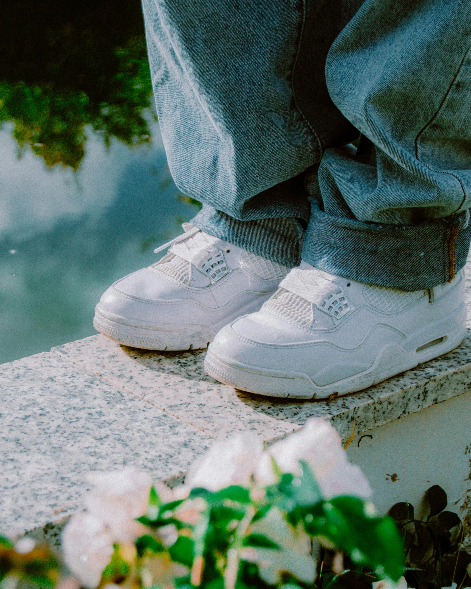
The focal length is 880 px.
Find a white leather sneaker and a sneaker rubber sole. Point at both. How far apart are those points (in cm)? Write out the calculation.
White leather sneaker: at (335, 336), depth ≈ 91.0 cm
Sneaker rubber sole: at (352, 383), depth ≈ 90.8 cm
Gap in the image plane ≈ 5.2 cm
Depth gap = 91.0 − 90.8 = 0.2 cm
Straight-line distance = √(gap in the image plane² + depth gap²) = √(5.2² + 0.2²) = 5.2 cm
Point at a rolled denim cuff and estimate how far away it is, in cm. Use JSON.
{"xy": [256, 234], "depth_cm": 100.3}
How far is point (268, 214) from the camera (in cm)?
98.6
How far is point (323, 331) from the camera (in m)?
0.91
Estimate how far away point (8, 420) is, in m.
0.85
